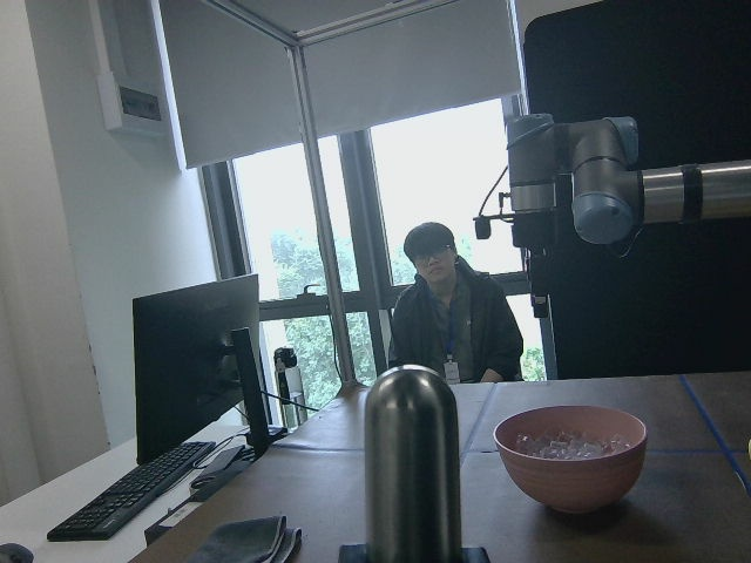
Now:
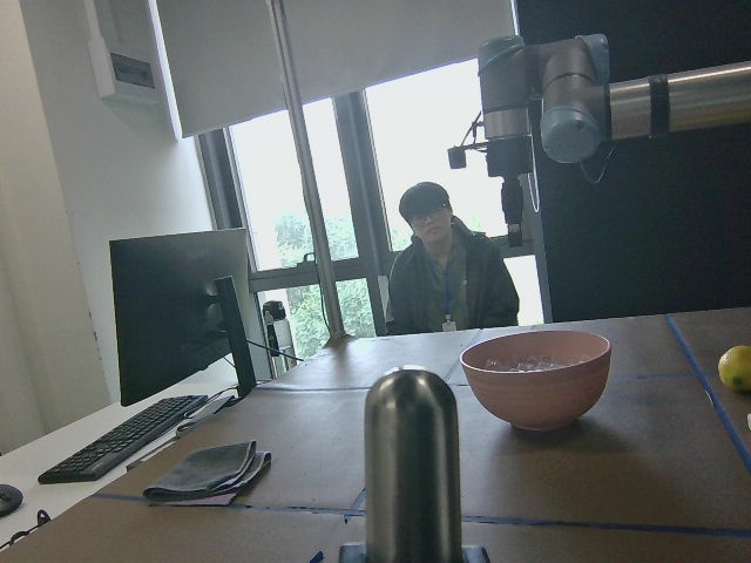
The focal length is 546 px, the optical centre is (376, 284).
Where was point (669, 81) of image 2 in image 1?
[702, 172]
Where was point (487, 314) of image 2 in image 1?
[491, 356]
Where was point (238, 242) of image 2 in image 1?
[253, 289]
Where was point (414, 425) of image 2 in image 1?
moved
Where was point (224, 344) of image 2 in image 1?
[237, 394]
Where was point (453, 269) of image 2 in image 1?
[457, 309]
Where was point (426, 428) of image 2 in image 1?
moved
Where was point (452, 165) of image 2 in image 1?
[478, 235]
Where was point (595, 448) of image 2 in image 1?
[633, 537]
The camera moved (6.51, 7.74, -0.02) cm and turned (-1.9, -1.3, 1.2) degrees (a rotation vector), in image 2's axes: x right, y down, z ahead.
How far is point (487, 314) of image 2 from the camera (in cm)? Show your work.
Same point in image 1: (491, 356)
Lens distortion: small
With the camera's turn undone = (491, 356) rotated by (1.9, 1.3, -1.2) degrees = (505, 335)
Shift in y = 335 - 314 = 21 px
Pixels from centre = 335 - 284 = 51 px
Depth = (focal length * move down - pixels from centre * move ahead) / shift = (546 * 7.74 - 51 * (-0.02)) / 21 = (4226.04 - (-1.02)) / 21 = 4227.06 / 21 = 201.3 cm
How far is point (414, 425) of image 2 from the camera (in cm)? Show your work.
Same point in image 1: it moved, so can't triangulate
Depth: about 12.6 cm
